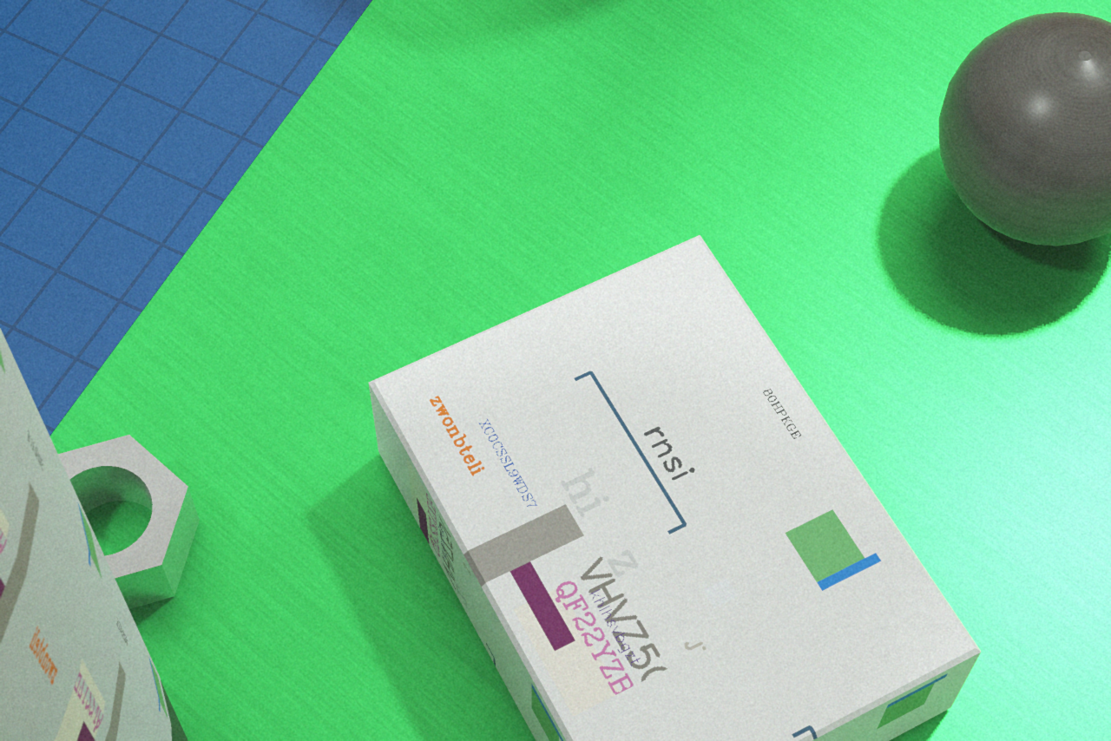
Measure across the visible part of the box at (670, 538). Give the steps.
Real size ≈ 6.8 cm
Edges: (482, 641), (841, 446)
Apparent size = √((841 - 482)² + (641 - 446)²) = 409 px
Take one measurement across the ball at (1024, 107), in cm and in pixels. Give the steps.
Real size ≈ 4.0 cm
Edges: (1024, 17), (1024, 241)
Apparent size = 241 - 17 = 224 px
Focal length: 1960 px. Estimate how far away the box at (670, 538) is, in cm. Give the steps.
Depth = focal length × real size / apparent size = 1960 × 6.8 / 409 = 32.6 cm
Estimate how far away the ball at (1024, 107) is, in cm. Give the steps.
Depth = focal length × real size / apparent size = 1960 × 4.0 / 224 = 35.0 cm
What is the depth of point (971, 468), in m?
0.352
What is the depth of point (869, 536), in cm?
31.5
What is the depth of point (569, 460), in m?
0.321
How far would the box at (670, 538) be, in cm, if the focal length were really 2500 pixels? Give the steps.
Depth = focal length × real size / apparent size = 2500 × 6.8 / 409 = 41.6 cm
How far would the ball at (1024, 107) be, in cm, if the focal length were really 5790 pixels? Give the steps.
Depth = focal length × real size / apparent size = 5790 × 4.0 / 224 = 103.4 cm
